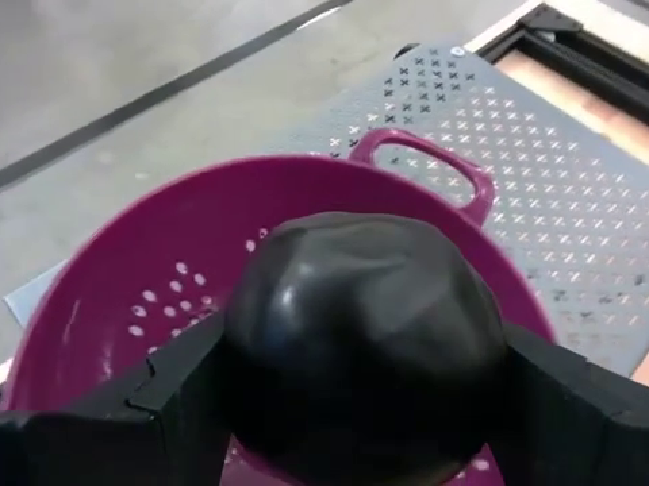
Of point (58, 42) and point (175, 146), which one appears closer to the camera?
point (175, 146)

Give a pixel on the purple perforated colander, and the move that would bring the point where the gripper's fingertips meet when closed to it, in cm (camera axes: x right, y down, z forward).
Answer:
(146, 270), offset (-7.1, -1.0, 4.6)

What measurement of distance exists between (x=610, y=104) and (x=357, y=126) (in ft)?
1.315

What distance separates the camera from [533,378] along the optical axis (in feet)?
0.245

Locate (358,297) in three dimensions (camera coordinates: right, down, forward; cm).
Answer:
(0.6, 0.9, 7.3)

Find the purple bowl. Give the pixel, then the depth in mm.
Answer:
(119, 282), 148 mm

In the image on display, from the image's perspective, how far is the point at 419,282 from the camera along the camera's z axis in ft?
0.253

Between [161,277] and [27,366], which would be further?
[161,277]

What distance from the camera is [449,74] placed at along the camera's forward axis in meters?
0.297

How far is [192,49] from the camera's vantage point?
71.60 inches

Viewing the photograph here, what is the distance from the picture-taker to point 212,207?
16.2cm

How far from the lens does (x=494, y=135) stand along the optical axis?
0.880 feet

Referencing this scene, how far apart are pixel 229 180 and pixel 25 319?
0.112 meters

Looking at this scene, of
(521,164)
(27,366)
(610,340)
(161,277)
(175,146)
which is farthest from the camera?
(175,146)

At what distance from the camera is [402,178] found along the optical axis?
15.8 centimetres

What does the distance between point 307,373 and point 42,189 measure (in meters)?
1.649

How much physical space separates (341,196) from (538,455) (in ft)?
0.364

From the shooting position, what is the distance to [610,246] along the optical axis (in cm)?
23.3

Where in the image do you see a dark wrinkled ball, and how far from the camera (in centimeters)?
(364, 343), 7.1 centimeters

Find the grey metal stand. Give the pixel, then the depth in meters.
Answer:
[579, 203], 0.247 meters

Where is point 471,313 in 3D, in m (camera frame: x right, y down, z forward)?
(0.026, 0.013, 0.079)
